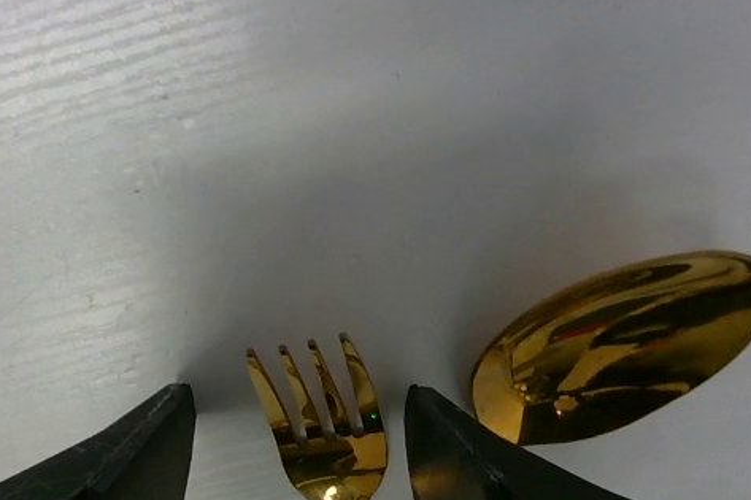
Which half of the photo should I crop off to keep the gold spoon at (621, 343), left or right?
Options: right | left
left
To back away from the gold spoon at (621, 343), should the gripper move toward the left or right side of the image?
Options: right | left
left
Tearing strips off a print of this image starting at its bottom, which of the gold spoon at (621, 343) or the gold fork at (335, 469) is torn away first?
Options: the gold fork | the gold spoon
the gold fork
